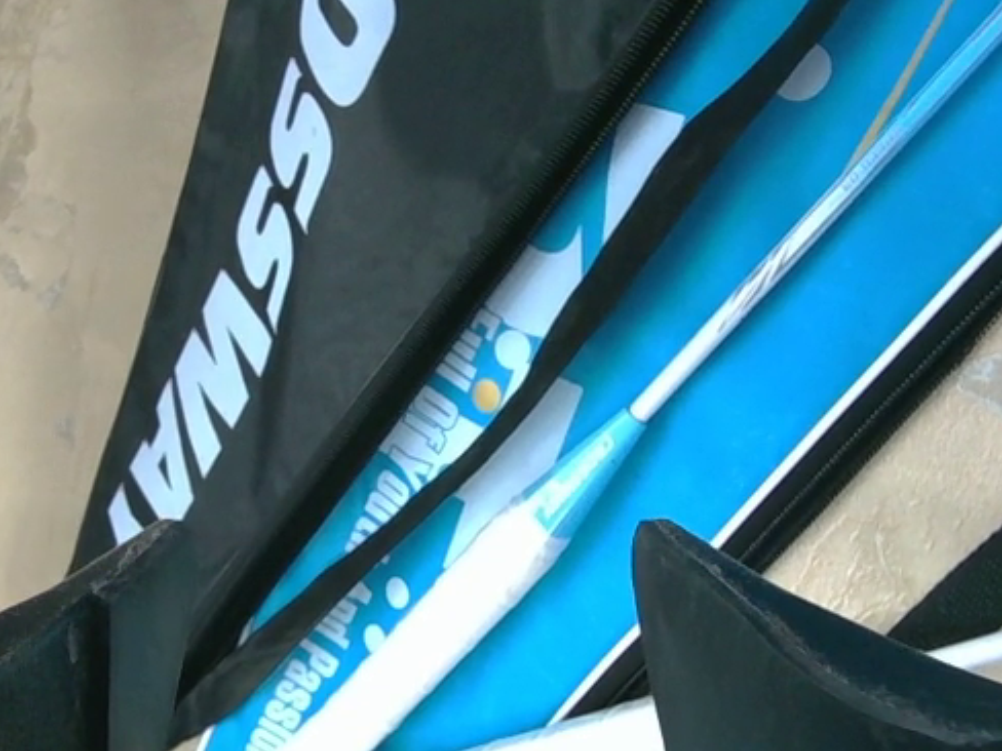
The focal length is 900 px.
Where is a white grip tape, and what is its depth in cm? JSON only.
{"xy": [506, 559], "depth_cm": 29.4}
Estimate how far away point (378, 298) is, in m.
0.309
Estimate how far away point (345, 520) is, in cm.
35.1
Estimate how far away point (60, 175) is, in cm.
44.8
